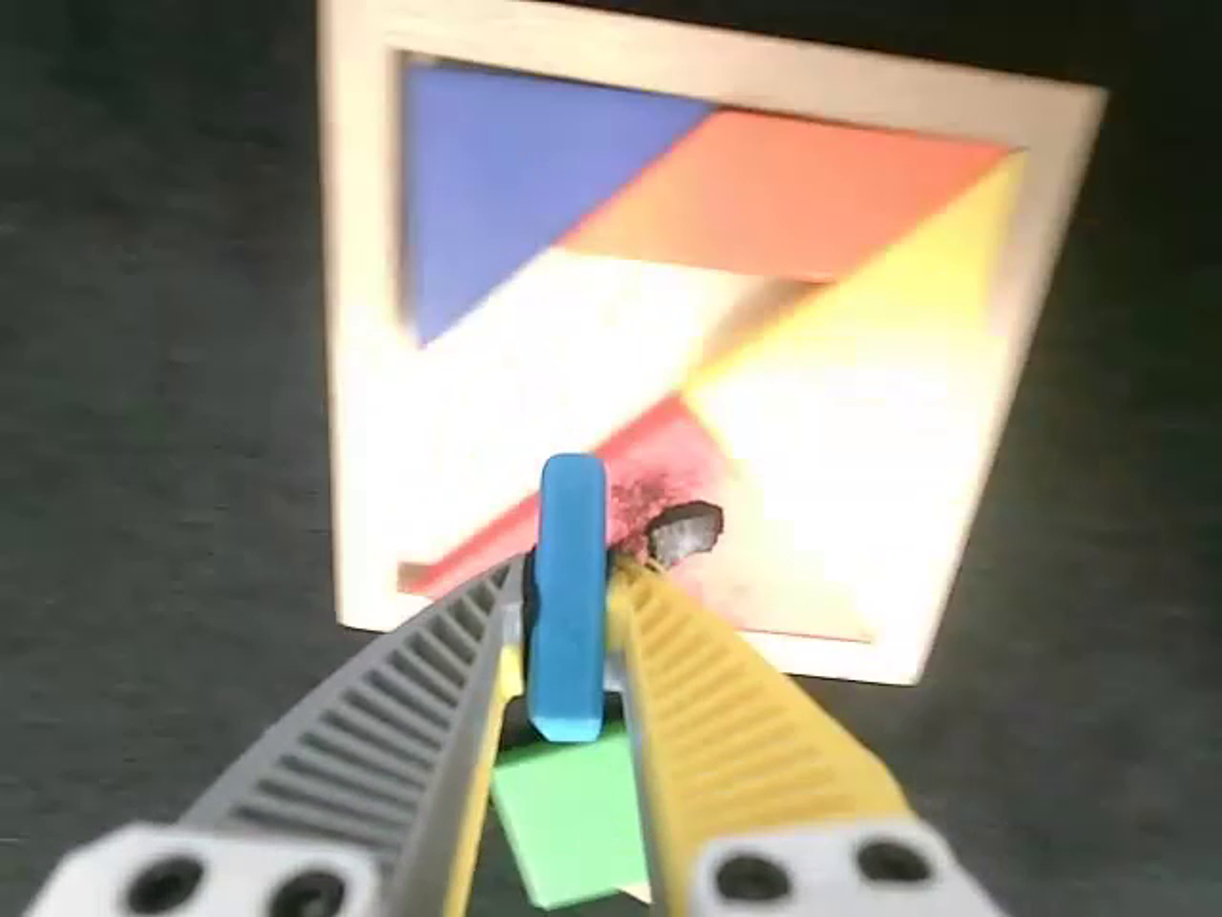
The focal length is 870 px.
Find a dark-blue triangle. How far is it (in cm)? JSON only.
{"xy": [516, 153], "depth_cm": 14.1}
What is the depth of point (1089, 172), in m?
0.146
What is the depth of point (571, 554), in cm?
11.8
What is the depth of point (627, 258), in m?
0.148
